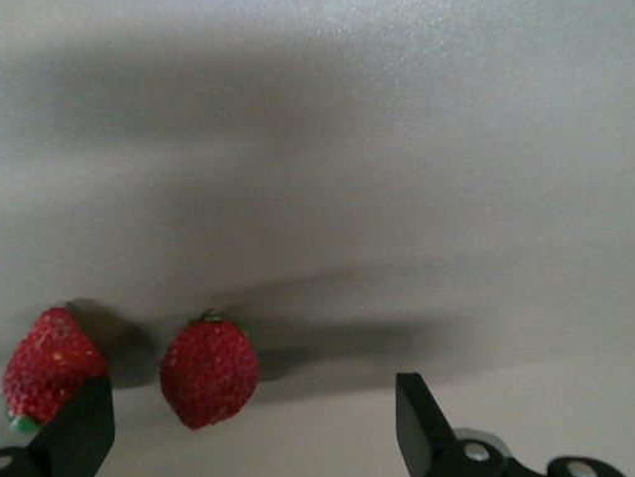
Question: What lateral correction lines the TCP up with the small red strawberry at (211,365)?
Answer: Relative to the jaws, the side-to-side position of the small red strawberry at (211,365) is 1.4 cm left.

Question: For the small red strawberry at (211,365), give the up-or-down offset from the gripper's boresight in the wrist image.
Answer: The up/down move of the end effector in its own frame that lines it up with the small red strawberry at (211,365) is 1.1 cm up.

